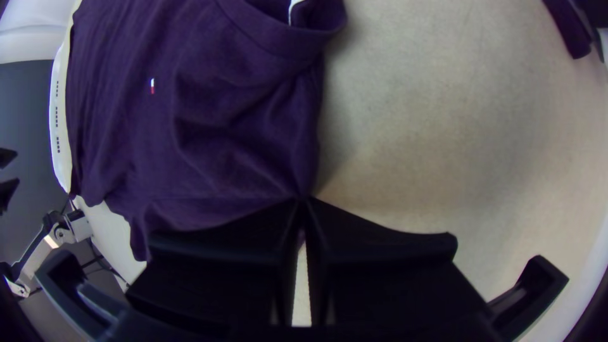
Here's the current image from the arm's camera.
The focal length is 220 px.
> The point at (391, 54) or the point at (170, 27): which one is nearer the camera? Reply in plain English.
Comparing how far the point at (391, 54) and the point at (170, 27) are from the camera, the nearer is the point at (391, 54).
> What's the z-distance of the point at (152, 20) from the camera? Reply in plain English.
The scene depth at the point at (152, 20) is 11.8 cm.
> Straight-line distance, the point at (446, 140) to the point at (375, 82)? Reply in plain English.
The actual distance between the point at (446, 140) and the point at (375, 82) is close to 4.7 cm.
